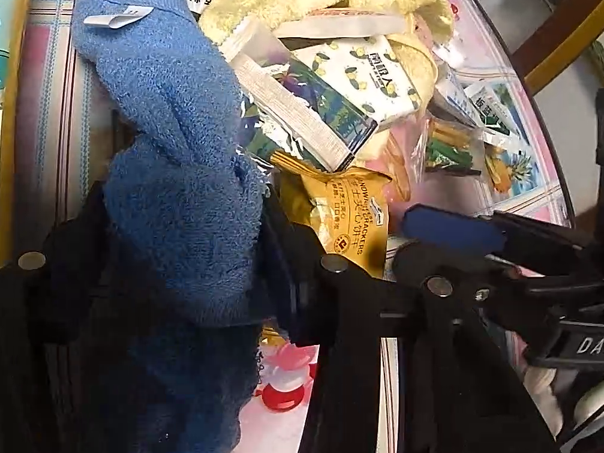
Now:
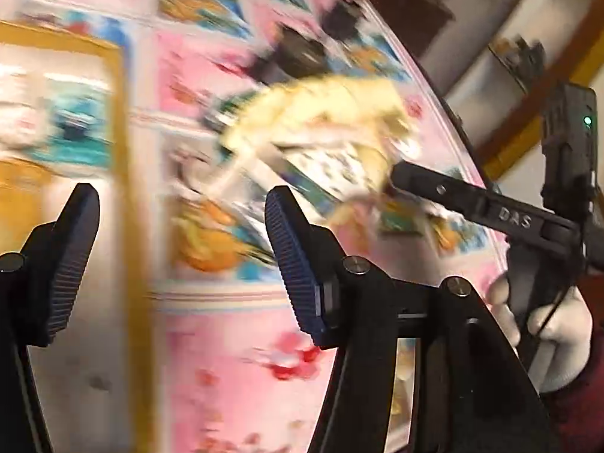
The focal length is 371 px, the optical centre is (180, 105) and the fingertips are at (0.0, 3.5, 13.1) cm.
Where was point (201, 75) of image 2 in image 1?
out of view
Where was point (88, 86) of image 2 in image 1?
out of view
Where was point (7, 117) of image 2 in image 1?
out of view
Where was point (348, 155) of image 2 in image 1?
[385, 56]
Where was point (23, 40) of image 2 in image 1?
out of view
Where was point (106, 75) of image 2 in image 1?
out of view
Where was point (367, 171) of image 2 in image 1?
[412, 79]
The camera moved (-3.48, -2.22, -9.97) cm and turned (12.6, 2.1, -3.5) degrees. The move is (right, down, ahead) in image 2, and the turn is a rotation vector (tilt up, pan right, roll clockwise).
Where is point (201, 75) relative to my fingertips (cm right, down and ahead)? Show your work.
In image 1: out of view, so can't triangulate
Depth by eye ~ 36.9 cm
Right of the camera = (x - centre x) * depth / focal length = (201 - 180) * 36.9 / 371 = 2.1 cm
Down from the camera = (y - centre y) * depth / focal length = (75 - 105) * 36.9 / 371 = -3.0 cm
Offset = (right, down, depth) - fingertips = (2.1, -3.0, 36.9) - (0.0, 3.5, 13.1) = (2.1, -6.5, 23.8) cm
Between the fingers? no
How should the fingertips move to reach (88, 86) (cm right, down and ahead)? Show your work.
In image 1: out of view, so can't triangulate
Depth by eye ~ 27.9 cm
Right of the camera ~ -7.1 cm
Down from the camera ~ -1.4 cm
Offset = (right, down, depth) - fingertips = (-7.1, -1.4, 27.9) - (0.0, 3.5, 13.1) = (-7.1, -4.9, 14.8) cm
Between the fingers? no
